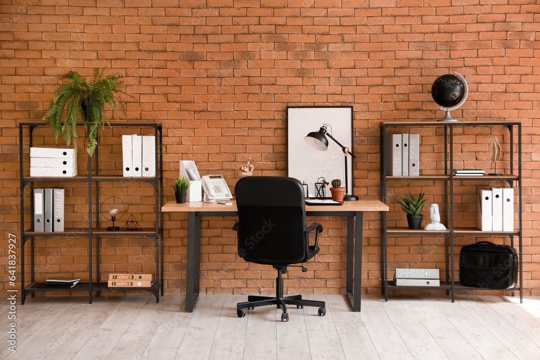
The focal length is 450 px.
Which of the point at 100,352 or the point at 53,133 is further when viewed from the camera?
the point at 53,133

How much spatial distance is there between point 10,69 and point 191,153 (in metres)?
1.85

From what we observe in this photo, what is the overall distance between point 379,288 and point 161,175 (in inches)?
91.8

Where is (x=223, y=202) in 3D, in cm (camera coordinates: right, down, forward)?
(-41, 19, 391)

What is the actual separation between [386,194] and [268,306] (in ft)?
5.02

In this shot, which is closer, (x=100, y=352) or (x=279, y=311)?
(x=100, y=352)

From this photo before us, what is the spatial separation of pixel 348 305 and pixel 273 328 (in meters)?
0.86

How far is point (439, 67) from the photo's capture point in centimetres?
421

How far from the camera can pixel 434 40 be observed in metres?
4.19

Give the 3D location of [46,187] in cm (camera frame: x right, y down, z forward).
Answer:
(-212, 7, 427)

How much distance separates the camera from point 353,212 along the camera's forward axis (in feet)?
12.3

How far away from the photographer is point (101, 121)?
3867 millimetres

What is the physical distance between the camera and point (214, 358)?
291cm

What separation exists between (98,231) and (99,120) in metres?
1.00

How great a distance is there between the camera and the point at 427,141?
424 centimetres

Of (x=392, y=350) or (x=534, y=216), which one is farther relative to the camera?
(x=534, y=216)

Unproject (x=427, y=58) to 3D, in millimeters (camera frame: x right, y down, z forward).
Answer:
(1476, -1135, 4207)

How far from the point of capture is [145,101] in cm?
423

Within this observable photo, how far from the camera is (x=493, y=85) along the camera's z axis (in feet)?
13.8

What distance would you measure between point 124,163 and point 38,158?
0.75m

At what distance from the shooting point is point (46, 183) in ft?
14.0
